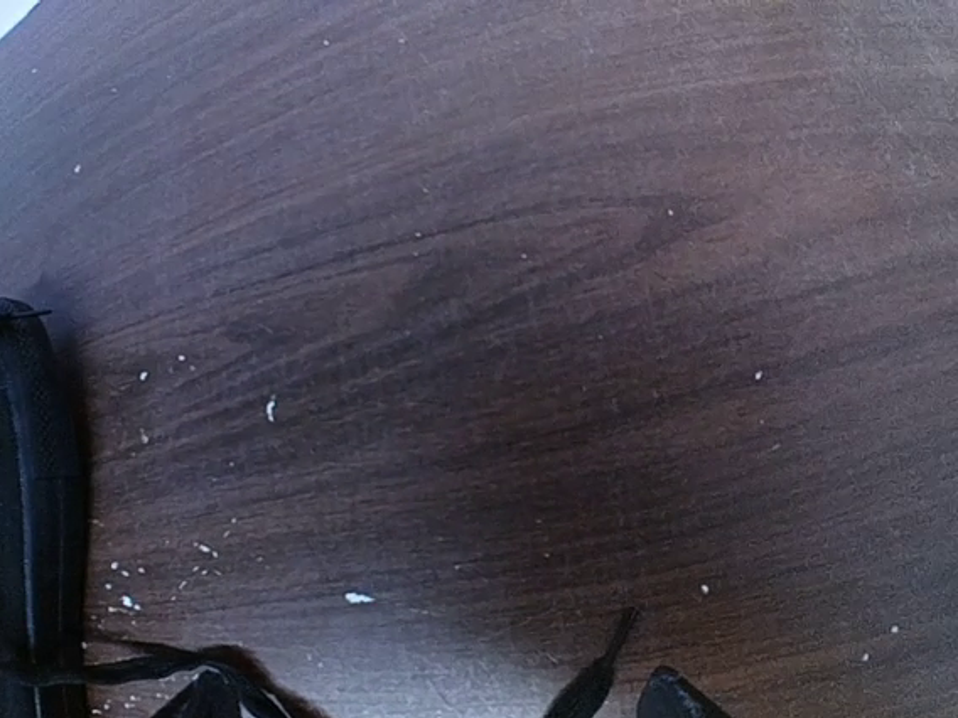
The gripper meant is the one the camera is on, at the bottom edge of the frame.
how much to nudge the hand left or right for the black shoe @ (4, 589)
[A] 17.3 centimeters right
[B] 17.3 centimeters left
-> B
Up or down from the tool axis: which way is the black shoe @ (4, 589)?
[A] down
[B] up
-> A
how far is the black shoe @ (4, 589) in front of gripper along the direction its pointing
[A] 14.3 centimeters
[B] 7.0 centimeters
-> B
